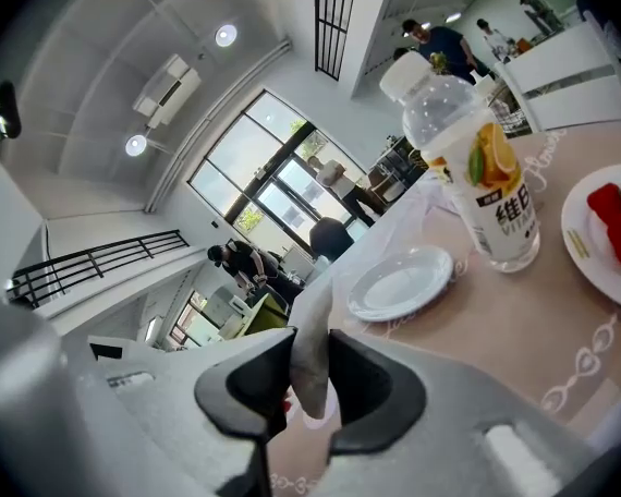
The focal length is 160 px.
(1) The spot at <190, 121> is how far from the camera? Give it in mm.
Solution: 2987 millimetres
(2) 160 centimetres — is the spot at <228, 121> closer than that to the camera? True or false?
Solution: False
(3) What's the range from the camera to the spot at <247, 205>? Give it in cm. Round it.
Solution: 416 centimetres
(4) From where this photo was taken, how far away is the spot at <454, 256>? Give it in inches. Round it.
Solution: 7 inches
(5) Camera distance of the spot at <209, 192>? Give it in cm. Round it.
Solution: 407 centimetres
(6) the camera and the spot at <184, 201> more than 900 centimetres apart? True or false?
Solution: False
